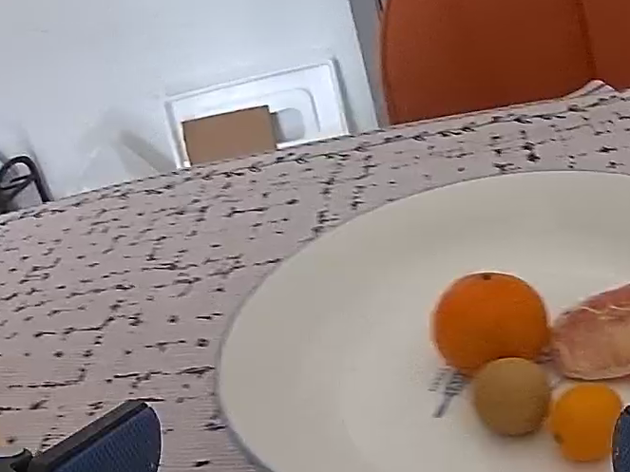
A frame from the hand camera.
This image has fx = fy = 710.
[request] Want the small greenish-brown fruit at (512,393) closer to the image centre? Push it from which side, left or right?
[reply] Right
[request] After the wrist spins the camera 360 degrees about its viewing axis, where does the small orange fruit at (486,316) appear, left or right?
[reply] Right
